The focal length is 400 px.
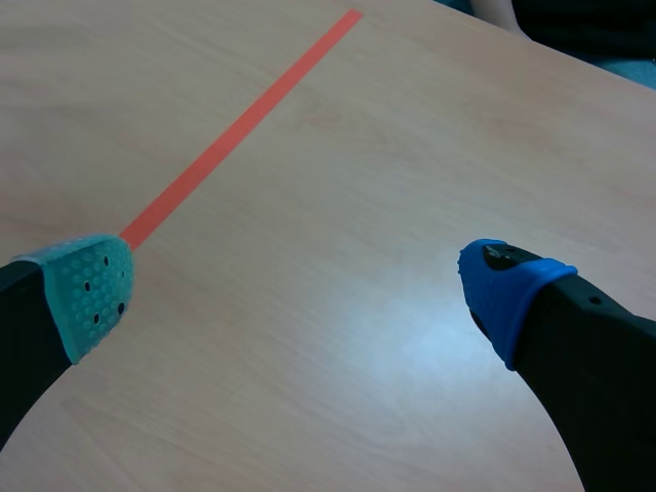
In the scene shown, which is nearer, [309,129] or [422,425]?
[422,425]

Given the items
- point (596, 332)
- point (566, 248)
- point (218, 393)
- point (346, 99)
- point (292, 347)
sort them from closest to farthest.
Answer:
point (596, 332), point (218, 393), point (292, 347), point (566, 248), point (346, 99)

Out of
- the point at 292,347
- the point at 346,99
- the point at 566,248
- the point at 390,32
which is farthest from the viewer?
the point at 390,32

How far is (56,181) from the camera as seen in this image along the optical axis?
346 mm

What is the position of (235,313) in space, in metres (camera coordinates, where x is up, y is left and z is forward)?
(-0.052, 0.075, 0.304)

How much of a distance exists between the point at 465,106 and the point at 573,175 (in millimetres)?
137

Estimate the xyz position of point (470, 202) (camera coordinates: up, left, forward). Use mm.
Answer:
(40, -131, 383)

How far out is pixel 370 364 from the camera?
0.971 ft

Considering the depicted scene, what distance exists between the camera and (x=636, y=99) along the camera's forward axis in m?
0.494

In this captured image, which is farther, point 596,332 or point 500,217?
point 500,217

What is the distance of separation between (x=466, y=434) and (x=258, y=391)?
0.149 meters

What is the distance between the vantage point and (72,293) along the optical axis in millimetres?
92

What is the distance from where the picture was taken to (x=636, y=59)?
0.642 meters

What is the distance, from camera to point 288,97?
0.429 metres

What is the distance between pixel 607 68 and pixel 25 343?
0.798 metres

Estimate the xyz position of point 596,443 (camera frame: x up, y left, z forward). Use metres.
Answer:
(-0.035, -0.046, 0.069)

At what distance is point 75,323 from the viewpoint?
0.310ft

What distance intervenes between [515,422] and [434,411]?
60mm

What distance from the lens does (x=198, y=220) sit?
341 mm

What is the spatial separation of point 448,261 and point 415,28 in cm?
34.5

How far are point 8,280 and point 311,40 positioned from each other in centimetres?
48.0

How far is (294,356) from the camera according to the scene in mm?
293
